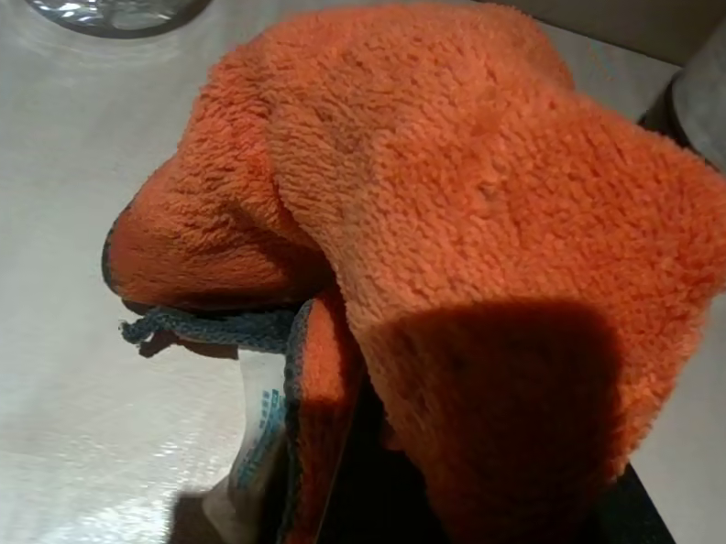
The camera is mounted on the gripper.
What distance separates the point at 148,50 from the camera? Use cm.
=> ~21.6 cm
Which is closer to the camera if you compare the point at 92,358 and the point at 116,40?
=> the point at 92,358
What's the z-distance of the point at 128,19 from the camera? Use cm.
=> ~20.7 cm
How far away from the viewer does the point at 37,309 sit? Use cm.
=> ~17.0 cm
What distance separates the point at 221,377 from the camera? Use cm.
=> ~16.8 cm
Is the point at 21,363 at less than 30 cm from the camera?
=> yes
Say how far the point at 148,50 is from the point at 116,40. Use cm.
=> ~1.0 cm
